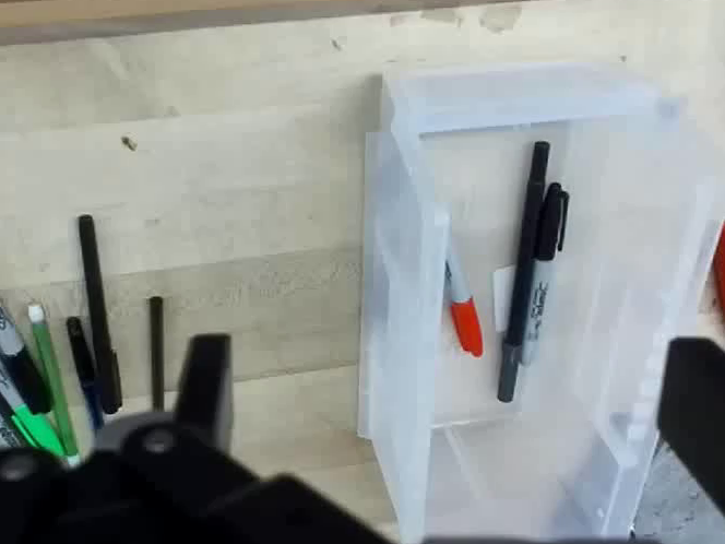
The camera's distance to the spot at pixel (489,240) comes out to 51 cm.
How much farther the spot at pixel (626,270) is than the spot at pixel (720,386) from the camera: 37 cm.
From where the picture was taken, the spot at pixel (189,292) is about 47 cm away.
